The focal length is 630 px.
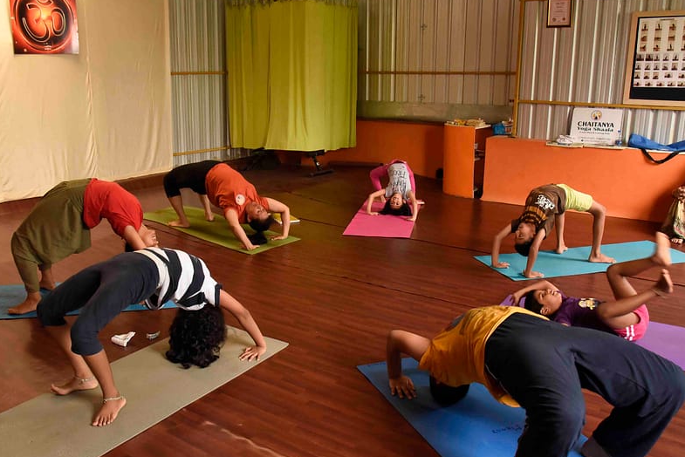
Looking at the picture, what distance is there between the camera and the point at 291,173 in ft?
34.3

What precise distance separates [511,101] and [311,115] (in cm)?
294

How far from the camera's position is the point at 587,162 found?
7724mm

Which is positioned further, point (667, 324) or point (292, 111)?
point (292, 111)

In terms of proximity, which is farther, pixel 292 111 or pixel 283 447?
pixel 292 111

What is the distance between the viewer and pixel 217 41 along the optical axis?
33.6 ft

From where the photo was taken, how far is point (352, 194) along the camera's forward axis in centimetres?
887

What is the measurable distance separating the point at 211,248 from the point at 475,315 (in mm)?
3834

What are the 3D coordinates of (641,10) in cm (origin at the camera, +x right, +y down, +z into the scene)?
(337, -246, 736)

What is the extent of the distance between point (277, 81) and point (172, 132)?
1.79 metres

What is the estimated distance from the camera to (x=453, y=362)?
2919 mm

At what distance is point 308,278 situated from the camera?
541 cm

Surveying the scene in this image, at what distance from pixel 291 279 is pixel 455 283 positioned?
1.38m

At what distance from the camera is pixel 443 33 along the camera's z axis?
9.70 m

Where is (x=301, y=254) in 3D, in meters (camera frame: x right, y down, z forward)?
(-0.40, 0.25, 6.09)

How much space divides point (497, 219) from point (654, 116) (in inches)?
84.1

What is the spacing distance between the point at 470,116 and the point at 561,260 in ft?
13.8

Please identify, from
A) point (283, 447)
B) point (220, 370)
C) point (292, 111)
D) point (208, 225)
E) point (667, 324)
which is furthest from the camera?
point (292, 111)

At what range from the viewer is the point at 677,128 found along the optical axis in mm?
7443

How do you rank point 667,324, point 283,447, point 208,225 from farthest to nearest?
point 208,225 > point 667,324 > point 283,447

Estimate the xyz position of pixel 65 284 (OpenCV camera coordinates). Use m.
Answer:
(-1.41, 0.29, 3.13)

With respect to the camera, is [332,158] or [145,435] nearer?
[145,435]

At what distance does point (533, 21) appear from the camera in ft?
26.2
